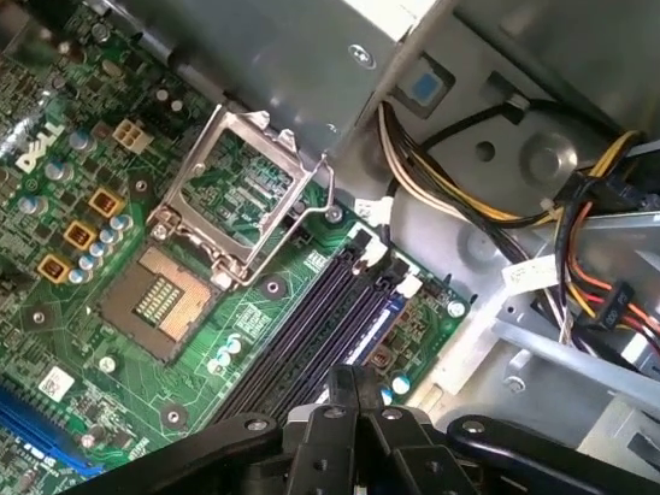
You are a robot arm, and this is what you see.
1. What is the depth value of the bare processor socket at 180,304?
Approx. 21.3 centimetres.
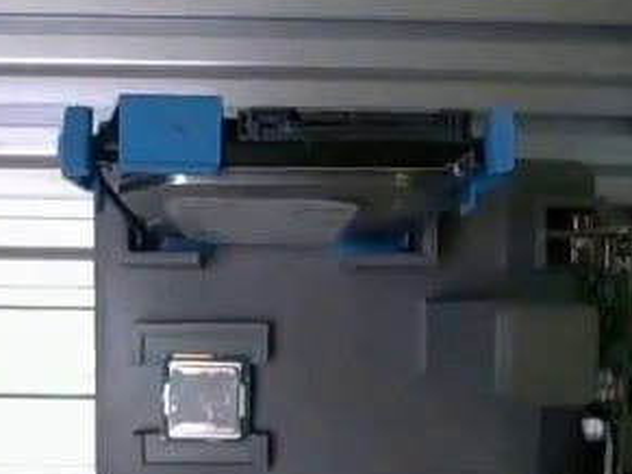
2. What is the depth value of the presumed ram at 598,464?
Approx. 30.1 centimetres.
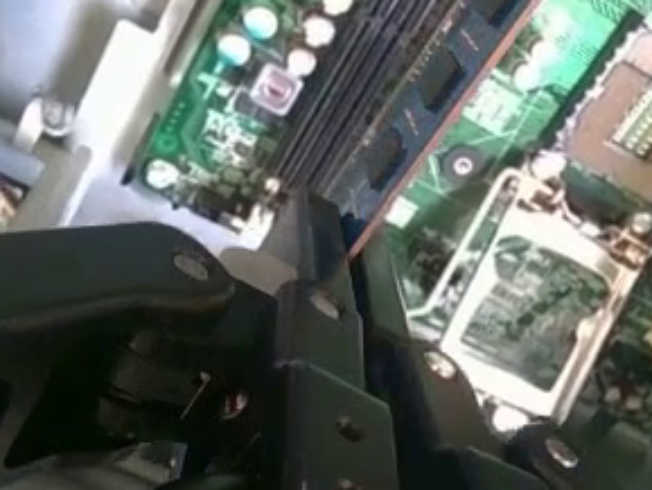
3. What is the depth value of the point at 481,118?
Approx. 25.0 centimetres.
